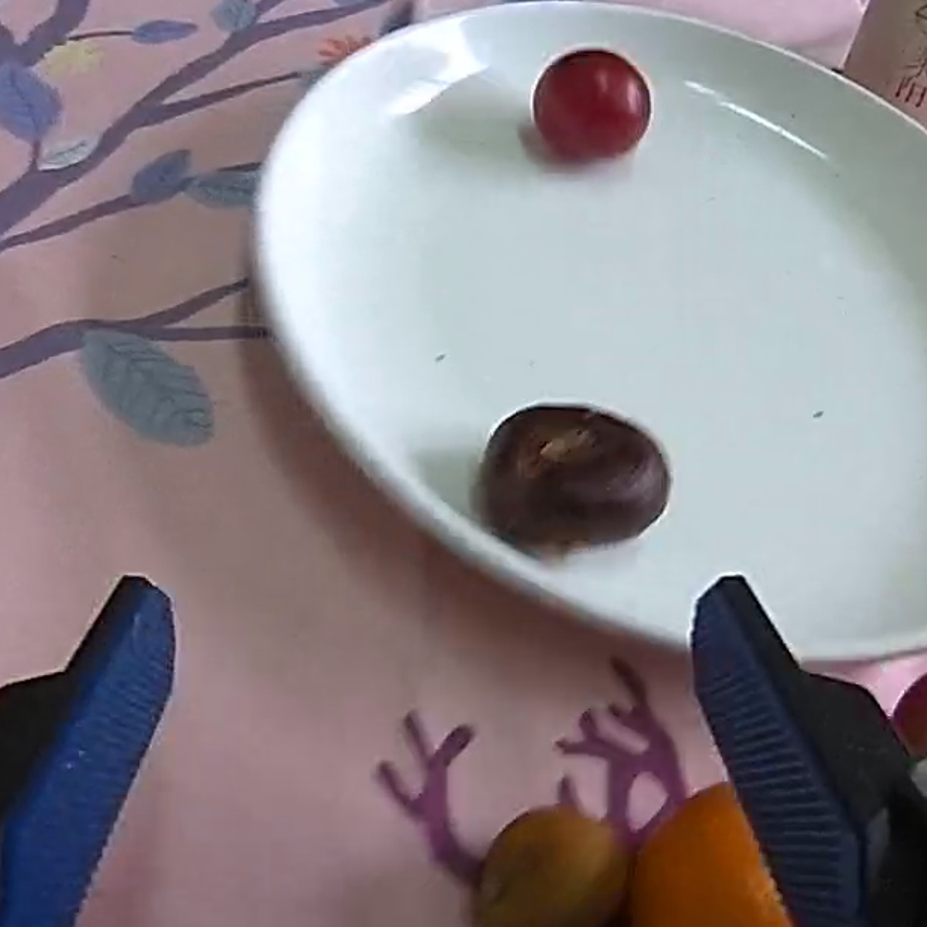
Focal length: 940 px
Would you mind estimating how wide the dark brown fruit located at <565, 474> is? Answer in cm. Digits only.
4.3
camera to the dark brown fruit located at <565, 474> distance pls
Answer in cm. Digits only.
19.8
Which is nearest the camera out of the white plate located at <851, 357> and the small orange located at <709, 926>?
small orange
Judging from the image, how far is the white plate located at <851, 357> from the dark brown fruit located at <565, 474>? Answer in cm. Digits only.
12.3
